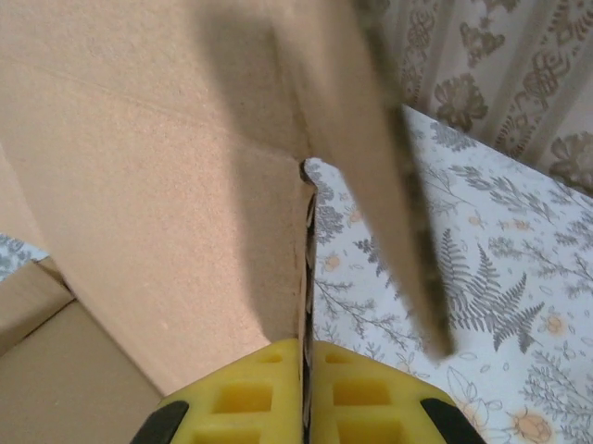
Say how far the point at <267, 325> is from the point at <268, 347>. Give it in cm.
Roughly 1.3 cm.
If you stretched a string from the point at <566, 292> straight to the point at <548, 298>, how long would it be? Give it in cm.
Best guess: 1.6 cm.
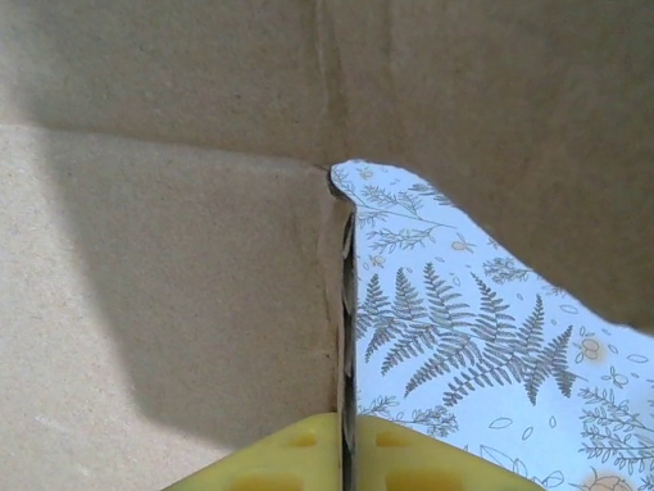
Say how far the point at <422, 427> is from the point at <630, 471>. Give it in cm.
Roughly 10.0 cm.
If you stretched a string from the point at <396, 299> straight to the point at <472, 437>, how long would it be? Give it in cm.
Best guess: 9.8 cm.
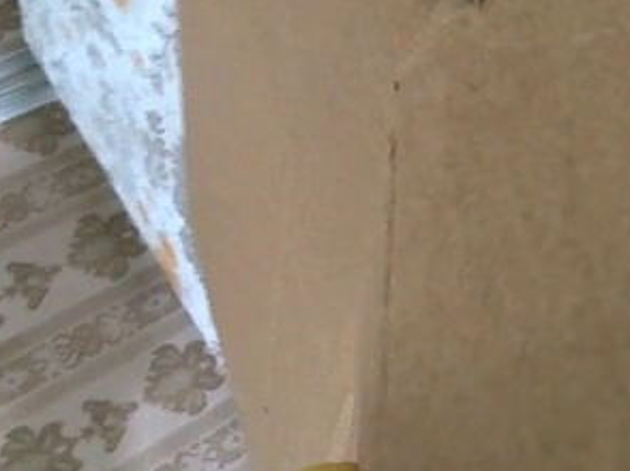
Say how far the point at <127, 28> is from the point at <174, 270>. Give it in cm.
Roughly 23.5 cm.
If you stretched a string from the point at <609, 191> straight to the point at <219, 367>, how long would it be? Give it in cm.
Best guess: 72.3 cm.
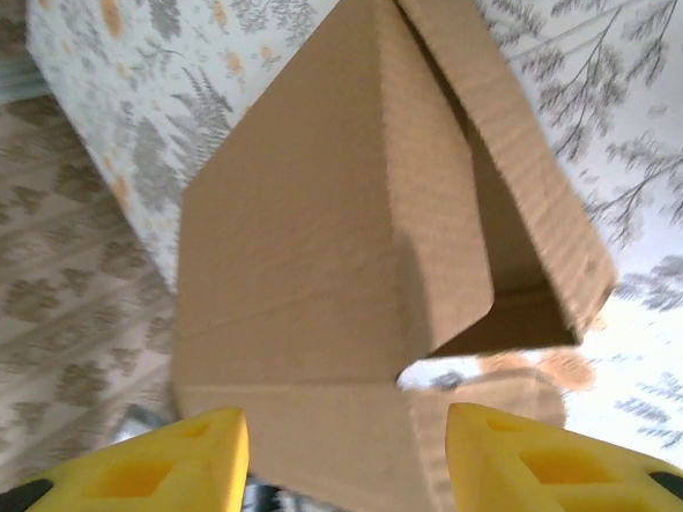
Say how far the point at <46, 86> is from the point at <376, 119>. Give it in cm.
Roughly 77.6 cm.
If you stretched a string from the point at <242, 274> straight to the point at <249, 406>, how long would it be? Give it in cm.
Best guess: 6.9 cm.
